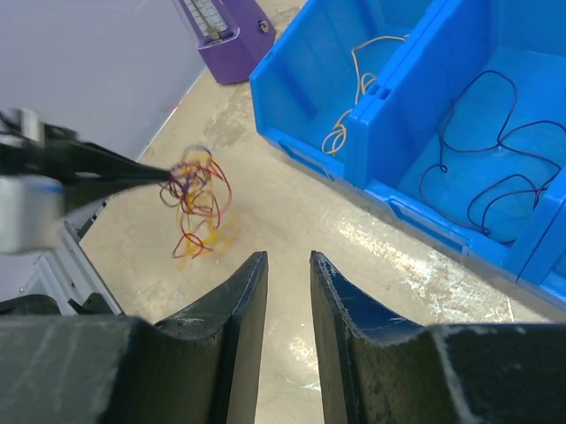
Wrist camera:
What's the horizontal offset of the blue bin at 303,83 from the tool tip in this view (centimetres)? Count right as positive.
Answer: +1.7
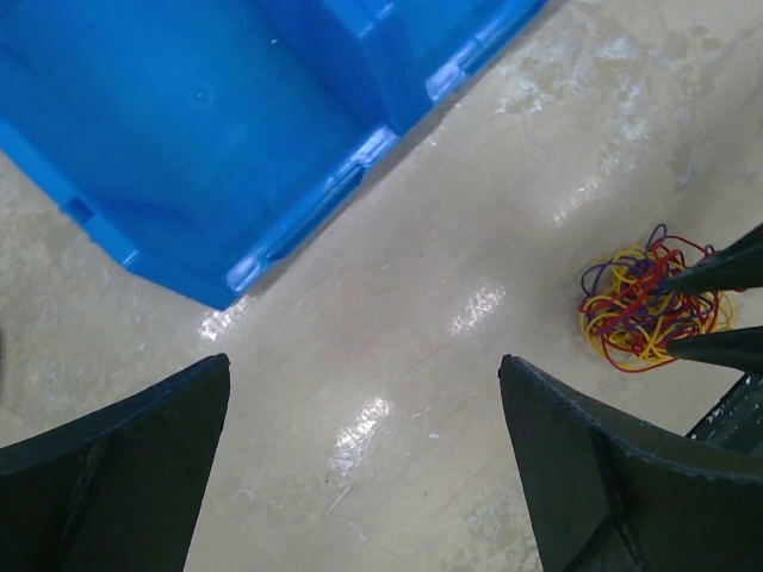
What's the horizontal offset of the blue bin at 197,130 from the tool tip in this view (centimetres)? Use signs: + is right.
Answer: -11.4
